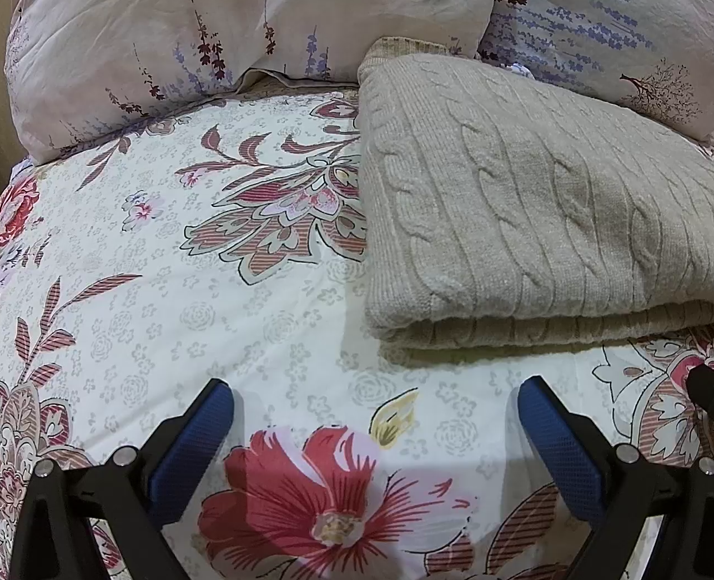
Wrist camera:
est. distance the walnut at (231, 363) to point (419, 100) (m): Walnut not visible
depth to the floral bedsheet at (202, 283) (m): 0.144
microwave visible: No
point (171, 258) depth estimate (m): 0.153
